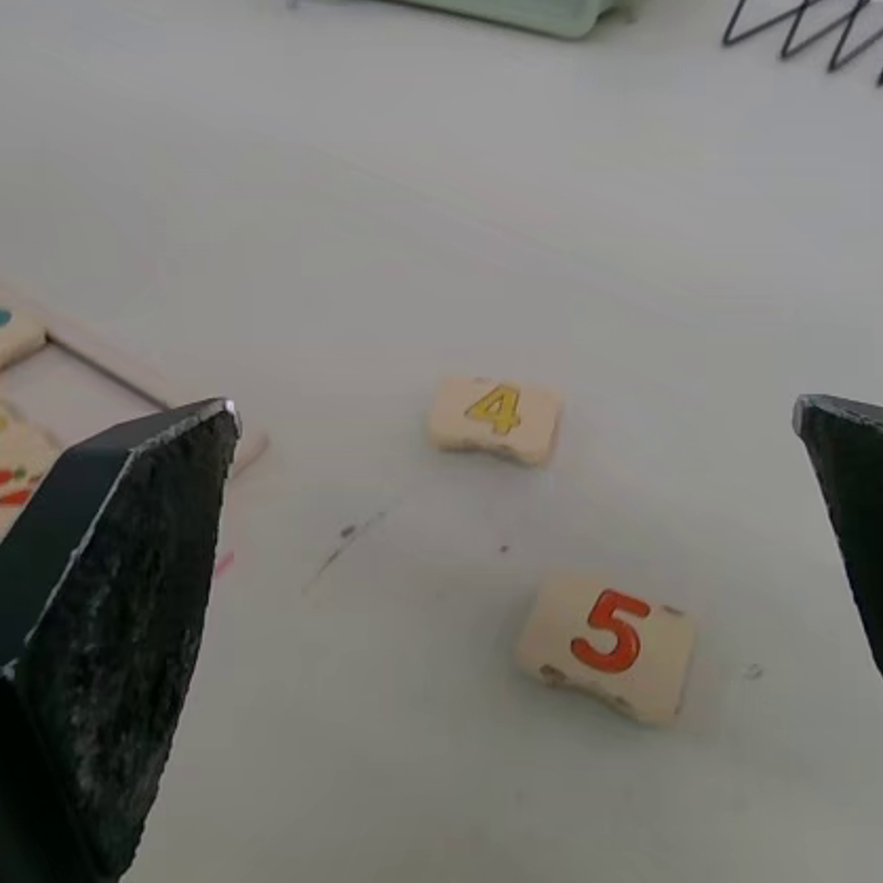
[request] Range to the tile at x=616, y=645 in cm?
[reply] 17.8
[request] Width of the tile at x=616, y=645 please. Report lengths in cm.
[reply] 3.5
